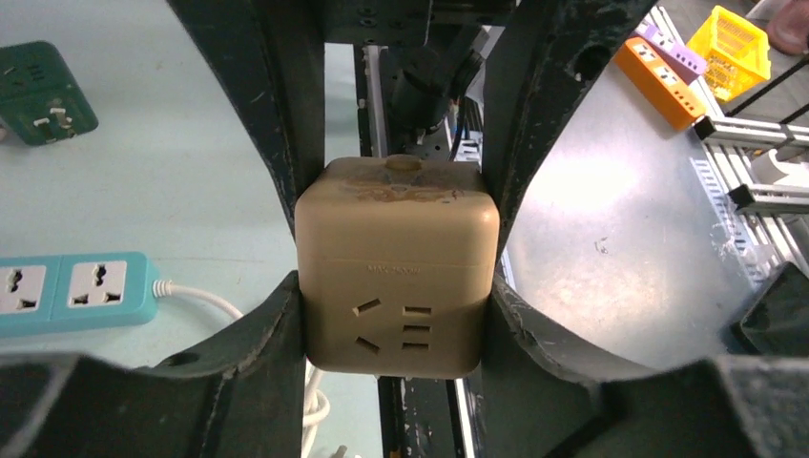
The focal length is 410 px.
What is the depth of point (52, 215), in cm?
33.4
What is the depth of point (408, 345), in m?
0.122
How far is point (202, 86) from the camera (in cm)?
42.8
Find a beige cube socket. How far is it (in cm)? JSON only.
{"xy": [397, 218], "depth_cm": 10.7}
